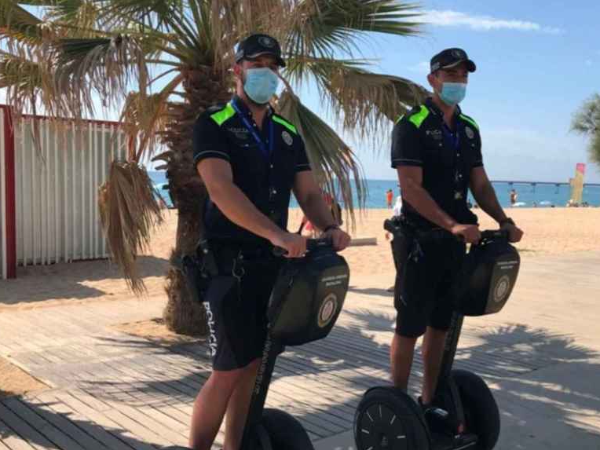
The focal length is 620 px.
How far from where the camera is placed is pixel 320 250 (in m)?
2.25

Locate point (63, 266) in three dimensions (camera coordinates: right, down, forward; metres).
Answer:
(-3.94, 0.69, 10.63)

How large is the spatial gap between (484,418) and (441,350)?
390 mm

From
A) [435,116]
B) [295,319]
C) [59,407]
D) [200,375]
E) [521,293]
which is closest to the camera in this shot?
[295,319]

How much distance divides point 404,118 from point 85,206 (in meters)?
8.93

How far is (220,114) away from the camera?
2.42 metres

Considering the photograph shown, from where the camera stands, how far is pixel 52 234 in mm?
10676

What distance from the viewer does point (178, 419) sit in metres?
3.81

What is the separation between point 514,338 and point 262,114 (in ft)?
14.5

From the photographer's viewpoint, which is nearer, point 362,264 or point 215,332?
point 215,332

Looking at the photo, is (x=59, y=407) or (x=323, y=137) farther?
(x=323, y=137)

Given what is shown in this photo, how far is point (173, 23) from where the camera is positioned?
534 centimetres

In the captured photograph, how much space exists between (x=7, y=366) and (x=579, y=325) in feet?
17.9

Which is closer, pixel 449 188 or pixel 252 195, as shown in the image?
pixel 252 195

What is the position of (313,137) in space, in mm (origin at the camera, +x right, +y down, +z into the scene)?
(120, -759, 5388)

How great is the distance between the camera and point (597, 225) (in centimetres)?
2405

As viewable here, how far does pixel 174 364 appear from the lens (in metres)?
5.01

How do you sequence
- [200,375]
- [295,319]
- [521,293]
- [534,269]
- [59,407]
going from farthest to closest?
[534,269] → [521,293] → [200,375] → [59,407] → [295,319]

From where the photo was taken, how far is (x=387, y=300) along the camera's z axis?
803cm

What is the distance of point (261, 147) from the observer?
2445 mm

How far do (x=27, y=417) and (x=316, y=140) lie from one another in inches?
118

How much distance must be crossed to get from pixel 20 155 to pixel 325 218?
8738 millimetres

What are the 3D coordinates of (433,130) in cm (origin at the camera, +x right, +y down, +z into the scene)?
(67, -47, 309)
